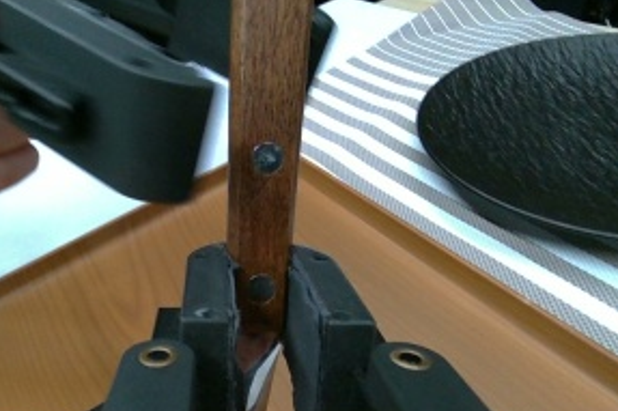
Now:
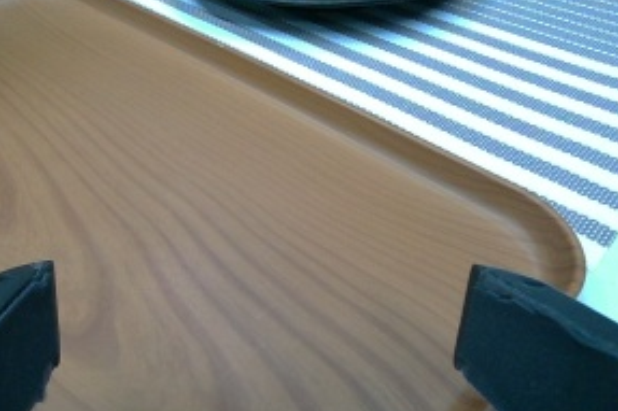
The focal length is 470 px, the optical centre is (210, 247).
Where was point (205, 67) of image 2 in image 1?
[496, 319]
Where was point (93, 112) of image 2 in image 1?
hidden
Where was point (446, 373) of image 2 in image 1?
out of view
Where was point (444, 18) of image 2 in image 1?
out of view
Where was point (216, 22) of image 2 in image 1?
[487, 230]
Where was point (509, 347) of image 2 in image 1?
on the gripper
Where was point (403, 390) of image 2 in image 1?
out of view
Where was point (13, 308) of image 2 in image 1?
on the gripper
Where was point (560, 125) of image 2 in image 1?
out of view
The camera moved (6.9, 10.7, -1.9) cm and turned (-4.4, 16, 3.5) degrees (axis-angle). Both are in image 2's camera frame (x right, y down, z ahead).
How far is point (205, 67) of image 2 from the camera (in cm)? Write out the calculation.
Same point in image 1: (496, 319)
Lens distortion: small
With the camera's turn undone = (496, 319) rotated by (4.4, -16, -3.5) degrees = (340, 264)
Parallax in y = 264 - 67 = 197 px
Pixels from centre = 264 - 247 = 17 px
Depth = (focal length * move down - pixels from centre * move ahead) / parallax = (470 * 10.7 - 17 * (-1.9)) / 197 = (5029 - (-32.3)) / 197 = 5061.3 / 197 = 25.7 cm
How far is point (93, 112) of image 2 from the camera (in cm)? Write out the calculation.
Same point in image 1: hidden, so can't triangulate
Estimated depth: about 23.3 cm
